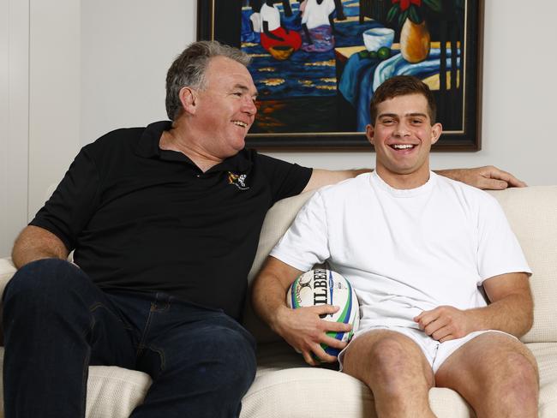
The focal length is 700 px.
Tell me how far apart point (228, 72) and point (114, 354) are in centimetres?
105

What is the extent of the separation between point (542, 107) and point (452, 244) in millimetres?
1297

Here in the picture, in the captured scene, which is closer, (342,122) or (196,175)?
(196,175)

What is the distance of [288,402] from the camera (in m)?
1.65

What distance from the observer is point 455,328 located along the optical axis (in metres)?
1.81

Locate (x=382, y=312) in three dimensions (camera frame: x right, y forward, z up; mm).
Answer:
(290, 1943, -287)

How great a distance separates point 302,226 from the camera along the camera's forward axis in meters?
2.13

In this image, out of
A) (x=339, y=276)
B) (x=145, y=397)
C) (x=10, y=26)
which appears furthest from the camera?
(x=10, y=26)

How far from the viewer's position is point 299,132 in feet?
10.7

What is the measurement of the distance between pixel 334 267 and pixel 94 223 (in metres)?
0.74

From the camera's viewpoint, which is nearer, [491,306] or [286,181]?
[491,306]

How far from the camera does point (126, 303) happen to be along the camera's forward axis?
193 centimetres

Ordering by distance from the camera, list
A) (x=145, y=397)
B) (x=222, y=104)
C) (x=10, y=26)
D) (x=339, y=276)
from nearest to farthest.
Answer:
(x=145, y=397) < (x=339, y=276) < (x=222, y=104) < (x=10, y=26)

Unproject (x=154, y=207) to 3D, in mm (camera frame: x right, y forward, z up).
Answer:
(-373, 2104, 4)

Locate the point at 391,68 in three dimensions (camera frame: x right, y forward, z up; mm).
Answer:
(506, 3137, 633)

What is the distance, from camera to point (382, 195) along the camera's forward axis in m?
2.12

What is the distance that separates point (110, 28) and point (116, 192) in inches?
65.6

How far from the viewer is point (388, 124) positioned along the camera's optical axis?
2.13 meters

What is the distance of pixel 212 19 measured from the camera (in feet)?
11.0

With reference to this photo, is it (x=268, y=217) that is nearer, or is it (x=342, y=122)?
(x=268, y=217)

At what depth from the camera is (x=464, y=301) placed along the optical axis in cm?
198

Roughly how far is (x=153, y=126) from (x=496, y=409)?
1427 mm

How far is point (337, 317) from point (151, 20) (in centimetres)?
218
